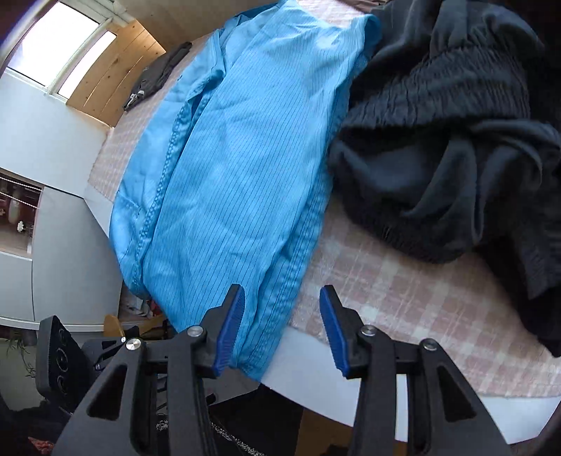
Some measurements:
<question>Work out how far point (302,361) is from the camera's viewpoint. Measure in m. Use a full sentence.</question>
<answer>As far as I can tell, point (302,361) is 0.177 metres from the camera.</answer>
<question>I want to know how far point (271,109) is from the camera. Measure in m. Use a full sentence.</question>
<answer>The distance between the lens and point (271,109) is 0.234 metres.</answer>
<question>What's the distance to point (254,74) from the camera position in m? Use a full sentence.</question>
<answer>Relative to the camera, point (254,74) sits at a depth of 0.265 metres.</answer>
<question>What's the range from the camera to point (259,162) in m? Use a full sentence.</question>
<answer>The scene depth at point (259,162) is 0.219 metres.</answer>
<question>Which object has the greater depth, point (230,331) or point (310,278)? Use a full sentence.</question>
<answer>Of point (230,331) and point (310,278), the camera is farther from point (310,278).</answer>
<question>Give me the range from the camera to point (418,292). Measure in m. Use a full sentence.</question>
<answer>In camera coordinates, point (418,292) has a depth of 0.146 metres.</answer>
